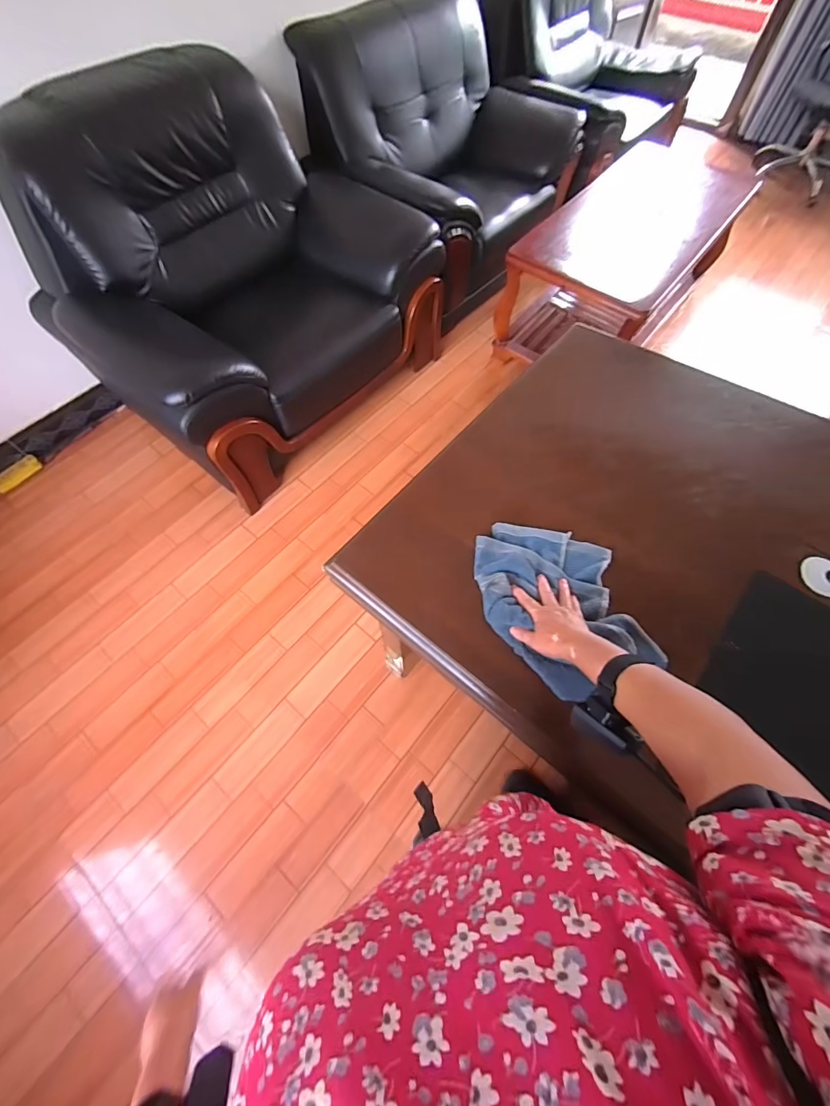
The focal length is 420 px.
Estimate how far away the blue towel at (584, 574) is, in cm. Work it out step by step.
Edge pixels: (496, 523), (588, 698)
Real size ≈ 30.0 cm
Apparent size = √((588 - 496)² + (698 - 523)²) = 198 px
Distance from the camera = focal length × real size / apparent size = 420 × 30.0 / 198 = 63.6 cm
